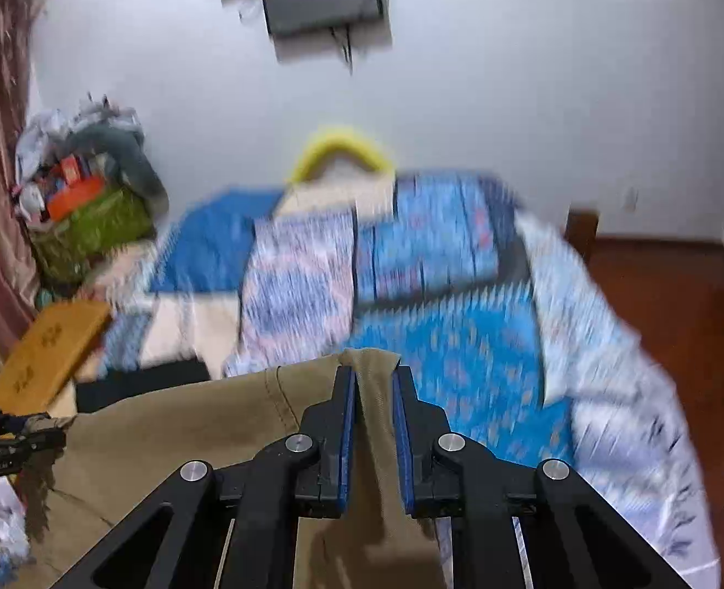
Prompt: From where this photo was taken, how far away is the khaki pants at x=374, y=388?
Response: Somewhere near 13.4 cm.

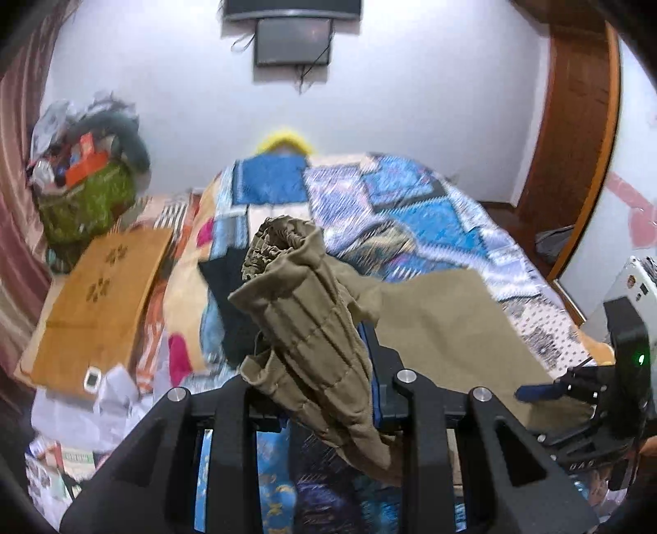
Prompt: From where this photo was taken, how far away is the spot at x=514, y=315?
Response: Somewhere near 39.1 cm.

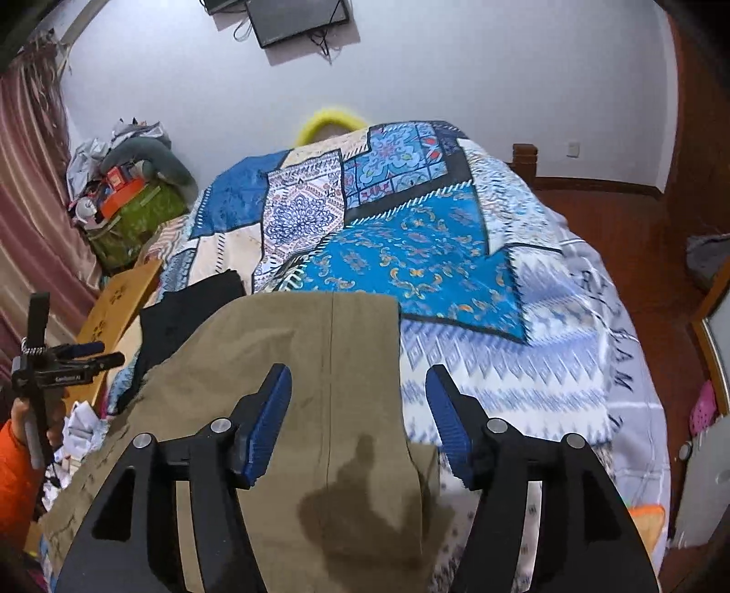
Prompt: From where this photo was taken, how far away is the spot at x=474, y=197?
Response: Somewhere near 34.9 cm.

